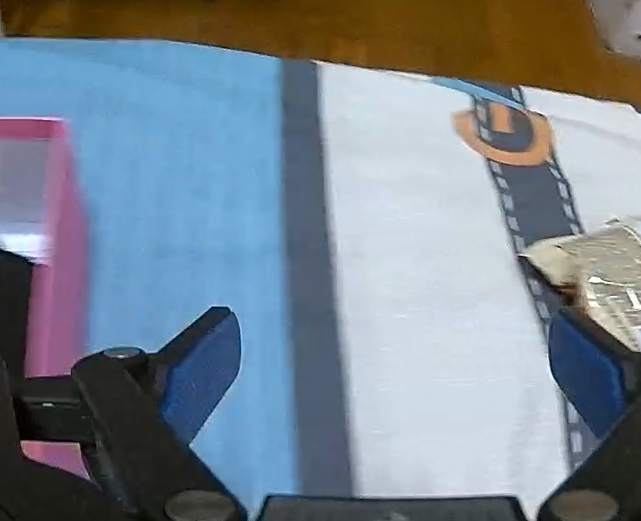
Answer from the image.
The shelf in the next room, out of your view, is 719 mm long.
Looking at this photo, what's the depth of the spot located at (205, 169) (metres)?

Roughly 0.445 m.

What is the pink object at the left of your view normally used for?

It looks like an open box or bin, which is normally used for holding things.

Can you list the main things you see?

Striped cloth, pink container, shiny crinkled wrapper, gripper fingers, brown surface

Can you tell how far pixel (160, 270) is from the camera (metres)?

It's 0.400 m away.

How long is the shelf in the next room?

719 mm

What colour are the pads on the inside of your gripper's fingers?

The pads on my gripper's fingers are blue.

